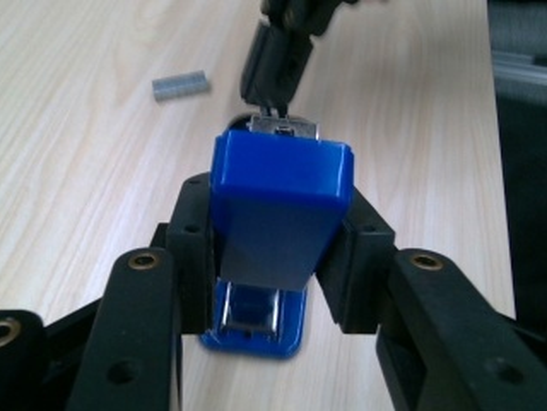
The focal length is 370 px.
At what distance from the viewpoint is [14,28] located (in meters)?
0.276

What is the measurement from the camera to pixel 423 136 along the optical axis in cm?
23.8

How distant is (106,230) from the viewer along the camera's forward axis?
198 millimetres

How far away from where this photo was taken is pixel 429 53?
0.899ft

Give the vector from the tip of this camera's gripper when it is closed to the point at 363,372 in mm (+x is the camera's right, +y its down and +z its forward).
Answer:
(40, 73, 59)

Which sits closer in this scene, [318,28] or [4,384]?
[4,384]

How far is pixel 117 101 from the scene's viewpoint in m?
0.242

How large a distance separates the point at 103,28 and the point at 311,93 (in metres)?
0.173

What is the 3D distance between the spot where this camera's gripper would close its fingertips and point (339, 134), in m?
0.138

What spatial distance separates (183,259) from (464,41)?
28.9 centimetres

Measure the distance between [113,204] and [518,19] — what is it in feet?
4.479

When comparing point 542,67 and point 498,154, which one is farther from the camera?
point 542,67

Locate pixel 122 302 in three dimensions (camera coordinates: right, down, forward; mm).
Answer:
(-25, 16, 59)

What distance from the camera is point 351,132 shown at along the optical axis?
9.33 inches

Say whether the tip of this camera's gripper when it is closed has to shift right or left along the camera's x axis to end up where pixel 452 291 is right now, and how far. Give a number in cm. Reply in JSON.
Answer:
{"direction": "right", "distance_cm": 3.1}

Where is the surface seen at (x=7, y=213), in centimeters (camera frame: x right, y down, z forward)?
(-15.3, 0.4, 20.0)

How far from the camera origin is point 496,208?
0.215 m

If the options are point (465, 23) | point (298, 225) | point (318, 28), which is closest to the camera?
point (298, 225)

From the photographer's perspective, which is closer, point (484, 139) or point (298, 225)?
point (298, 225)

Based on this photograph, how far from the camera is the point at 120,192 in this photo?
210mm

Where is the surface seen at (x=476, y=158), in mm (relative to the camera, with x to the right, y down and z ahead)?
(120, -28, 231)

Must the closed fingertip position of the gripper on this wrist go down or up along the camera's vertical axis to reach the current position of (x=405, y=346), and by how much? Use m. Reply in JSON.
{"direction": "down", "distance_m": 0.025}

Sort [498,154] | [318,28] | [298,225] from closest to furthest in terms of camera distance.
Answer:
[298,225] → [318,28] → [498,154]

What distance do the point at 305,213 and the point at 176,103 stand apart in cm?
19.3

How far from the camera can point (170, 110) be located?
0.241 meters

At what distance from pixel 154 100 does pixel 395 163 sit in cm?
16.0
